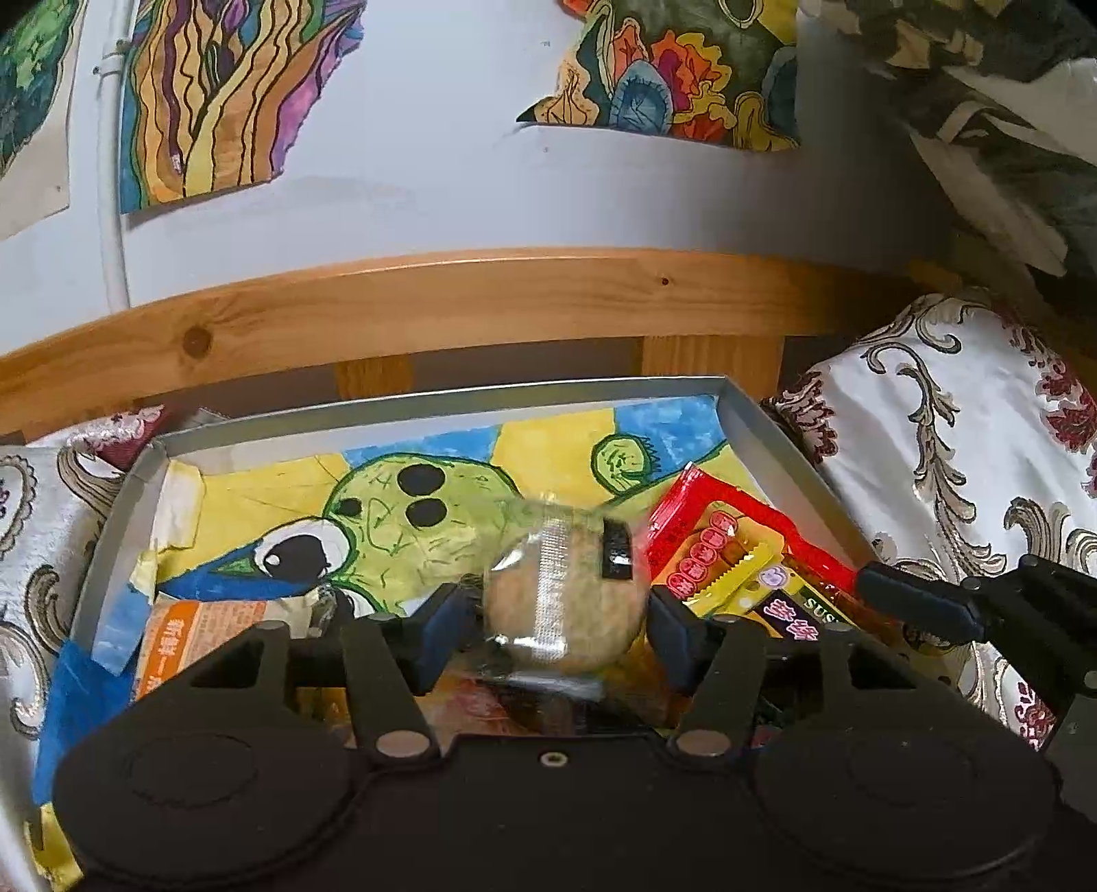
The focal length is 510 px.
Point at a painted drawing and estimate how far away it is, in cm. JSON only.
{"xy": [384, 508], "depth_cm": 24.5}
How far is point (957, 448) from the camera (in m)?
0.218
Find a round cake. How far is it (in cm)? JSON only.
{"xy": [566, 604], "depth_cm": 12.8}
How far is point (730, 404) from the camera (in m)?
0.294
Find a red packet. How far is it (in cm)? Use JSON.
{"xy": [720, 543], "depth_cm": 22.2}
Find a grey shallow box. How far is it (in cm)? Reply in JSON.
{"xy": [768, 440], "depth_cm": 26.5}
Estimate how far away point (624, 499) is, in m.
0.260
